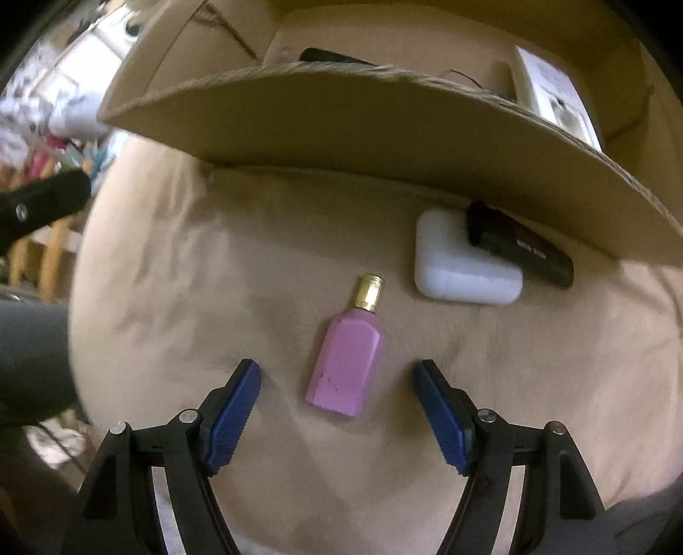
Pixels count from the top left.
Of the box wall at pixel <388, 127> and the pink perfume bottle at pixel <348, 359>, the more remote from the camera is the pink perfume bottle.
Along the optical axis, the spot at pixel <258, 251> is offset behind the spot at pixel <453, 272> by 2.9 centimetres.
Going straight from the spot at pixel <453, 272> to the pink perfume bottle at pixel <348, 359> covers 5.4 centimetres.
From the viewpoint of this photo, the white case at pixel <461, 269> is 9.7 centimetres away.
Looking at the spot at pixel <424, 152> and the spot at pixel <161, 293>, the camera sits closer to the spot at pixel <424, 152>.
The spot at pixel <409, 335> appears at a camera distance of 11.2 centimetres.
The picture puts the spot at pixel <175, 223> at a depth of 13.6 centimetres.
